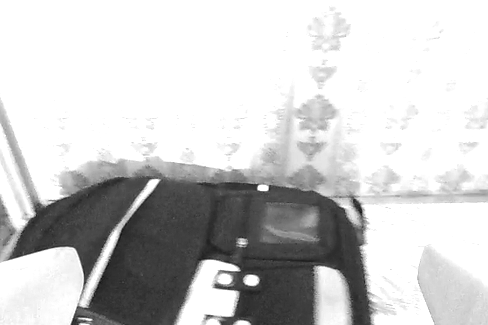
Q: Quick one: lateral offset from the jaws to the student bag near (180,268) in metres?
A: left 0.079
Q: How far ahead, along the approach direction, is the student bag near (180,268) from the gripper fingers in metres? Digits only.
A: 0.233
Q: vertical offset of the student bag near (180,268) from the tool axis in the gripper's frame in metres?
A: down 0.254
